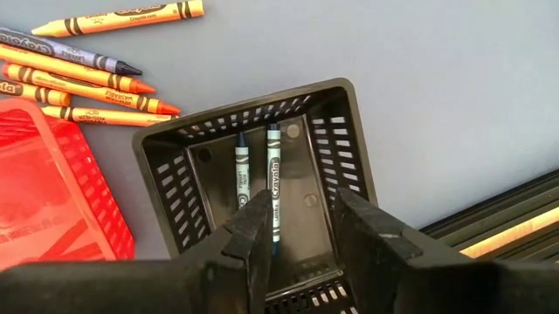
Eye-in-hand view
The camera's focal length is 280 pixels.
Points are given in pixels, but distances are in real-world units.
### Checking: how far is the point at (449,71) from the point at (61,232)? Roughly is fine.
289 millimeters

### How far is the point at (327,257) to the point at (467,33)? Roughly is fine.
195 millimeters

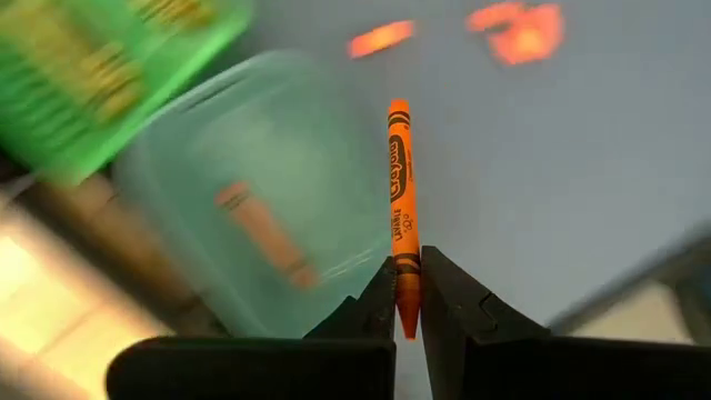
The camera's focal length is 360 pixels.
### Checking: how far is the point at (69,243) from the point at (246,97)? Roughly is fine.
156 millimeters

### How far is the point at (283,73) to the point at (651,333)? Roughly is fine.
377 millimeters

